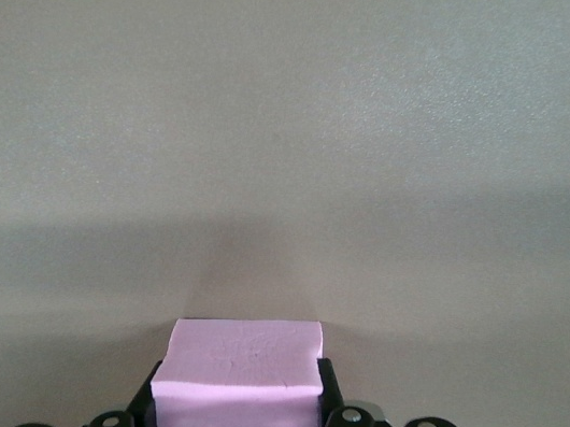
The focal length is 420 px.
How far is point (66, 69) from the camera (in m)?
0.171
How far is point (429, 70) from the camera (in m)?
0.169
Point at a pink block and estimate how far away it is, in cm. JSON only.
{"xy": [238, 387], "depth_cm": 12.5}
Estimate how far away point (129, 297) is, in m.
0.182
